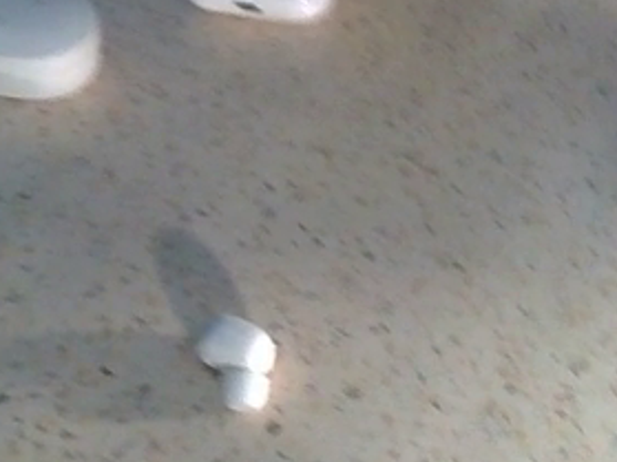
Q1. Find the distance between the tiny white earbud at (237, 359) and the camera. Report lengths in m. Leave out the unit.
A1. 0.232

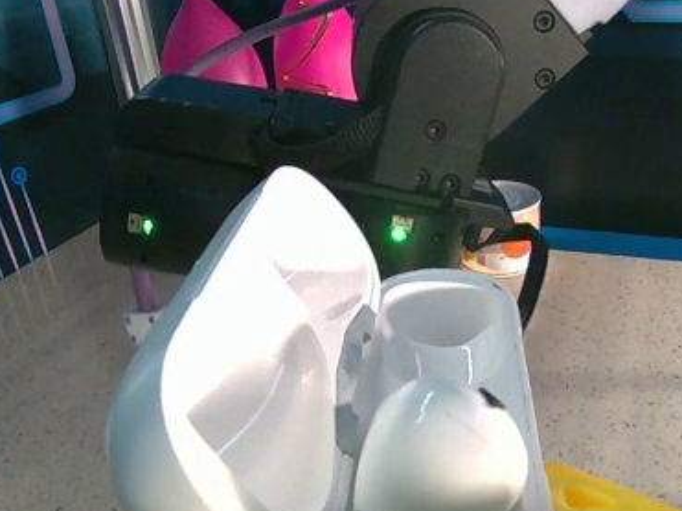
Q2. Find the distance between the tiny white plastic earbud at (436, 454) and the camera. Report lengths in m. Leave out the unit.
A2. 0.070

